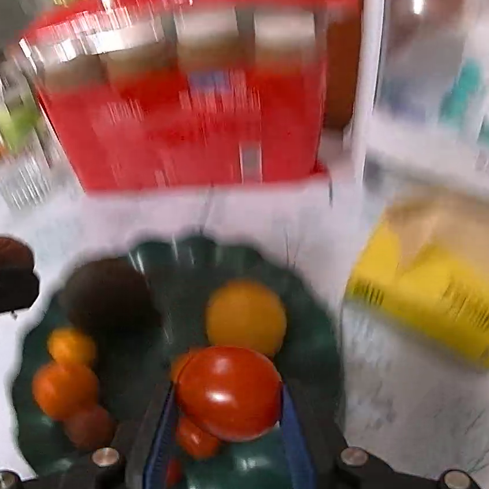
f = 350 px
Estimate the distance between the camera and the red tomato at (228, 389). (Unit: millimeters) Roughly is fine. Roughly 106 mm
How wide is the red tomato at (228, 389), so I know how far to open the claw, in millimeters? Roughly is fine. Roughly 33 mm
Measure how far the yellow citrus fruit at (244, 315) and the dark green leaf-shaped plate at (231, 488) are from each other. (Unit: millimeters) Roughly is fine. Roughly 107 mm
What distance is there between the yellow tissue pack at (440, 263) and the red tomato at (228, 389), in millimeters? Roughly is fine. Roughly 192 mm
